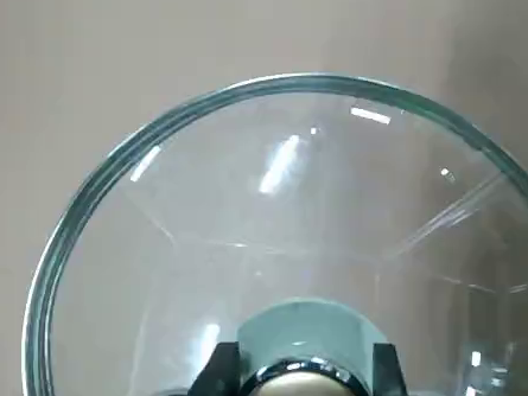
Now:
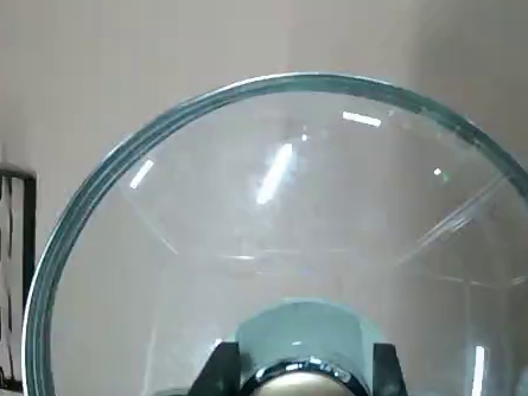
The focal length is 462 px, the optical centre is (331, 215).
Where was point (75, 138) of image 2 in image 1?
[23, 135]
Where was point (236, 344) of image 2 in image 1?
on the gripper
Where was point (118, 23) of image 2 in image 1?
[69, 34]
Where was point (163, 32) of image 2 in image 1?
[109, 45]
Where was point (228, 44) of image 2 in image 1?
[166, 59]
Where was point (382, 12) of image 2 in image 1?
[304, 40]
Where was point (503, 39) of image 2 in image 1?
[411, 71]
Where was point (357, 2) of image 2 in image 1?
[283, 30]
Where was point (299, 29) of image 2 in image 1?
[230, 50]
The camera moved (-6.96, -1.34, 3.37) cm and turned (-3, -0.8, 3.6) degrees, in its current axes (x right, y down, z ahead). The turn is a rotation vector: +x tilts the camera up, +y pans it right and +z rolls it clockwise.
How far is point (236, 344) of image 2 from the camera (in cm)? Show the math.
Same point in image 1: it moves with the camera, so can't triangulate
Depth by eye ≈ 14.4 cm
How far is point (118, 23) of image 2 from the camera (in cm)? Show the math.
Same point in image 1: (69, 34)
Lens distortion: small
Without the rotation = (69, 34) rotated by (3, 0.8, -3.6) degrees = (60, 24)
Disparity in x = 60 - 118 = -58 px
Pixels from centre = 60 - 331 = -271 px
Depth = (focal length · move right - pixels from centre · move ahead) / disparity = (462 · (-6.96) - (-271) · 3.37) / (-58) = (-3215.52 - (-913.27)) / (-58) = -2302.25 / (-58) = 39.7 cm
